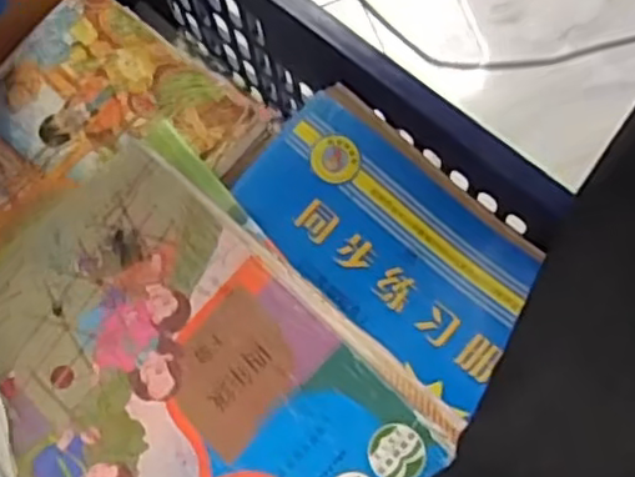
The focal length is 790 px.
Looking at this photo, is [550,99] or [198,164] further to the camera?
[550,99]

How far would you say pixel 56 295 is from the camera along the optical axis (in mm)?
463

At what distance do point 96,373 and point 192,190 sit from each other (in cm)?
11.6

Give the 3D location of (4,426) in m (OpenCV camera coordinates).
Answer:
(-0.170, 0.101, 0.442)

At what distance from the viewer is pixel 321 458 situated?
0.423 meters

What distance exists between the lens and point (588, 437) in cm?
29.2

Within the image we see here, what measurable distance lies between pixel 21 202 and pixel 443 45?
45.5 cm

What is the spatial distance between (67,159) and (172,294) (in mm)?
139

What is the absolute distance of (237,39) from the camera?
60.0 cm

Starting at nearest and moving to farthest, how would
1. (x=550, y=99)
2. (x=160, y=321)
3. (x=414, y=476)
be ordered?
(x=414, y=476) < (x=160, y=321) < (x=550, y=99)

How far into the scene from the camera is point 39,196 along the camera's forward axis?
0.522 m

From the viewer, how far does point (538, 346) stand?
0.335m

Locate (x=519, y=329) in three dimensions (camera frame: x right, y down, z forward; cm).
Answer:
(9.0, 4.0, 35.6)

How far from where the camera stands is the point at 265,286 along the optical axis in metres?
0.447

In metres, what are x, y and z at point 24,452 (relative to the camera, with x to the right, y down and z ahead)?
(-0.159, 0.115, 0.441)

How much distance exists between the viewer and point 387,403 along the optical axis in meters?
0.421

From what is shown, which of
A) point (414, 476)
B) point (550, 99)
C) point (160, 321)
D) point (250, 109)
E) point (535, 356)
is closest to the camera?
point (535, 356)

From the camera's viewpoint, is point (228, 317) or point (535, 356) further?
point (228, 317)

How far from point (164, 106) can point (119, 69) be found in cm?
4.7

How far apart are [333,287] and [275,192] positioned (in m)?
0.068

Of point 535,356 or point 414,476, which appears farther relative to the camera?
point 414,476

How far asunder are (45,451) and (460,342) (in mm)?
236

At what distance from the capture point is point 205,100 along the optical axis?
0.521m
